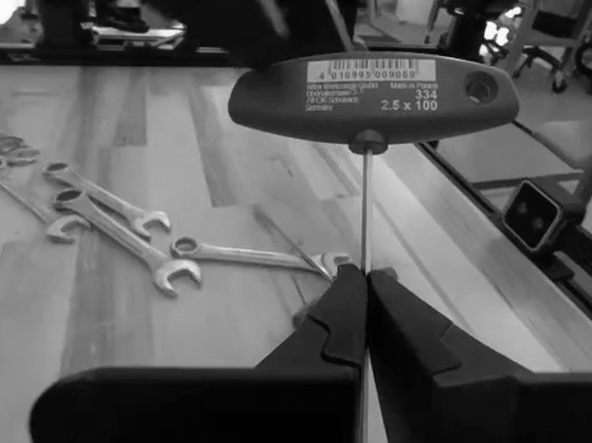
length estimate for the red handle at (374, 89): 0.08 meters.
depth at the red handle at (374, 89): 0.11 meters.
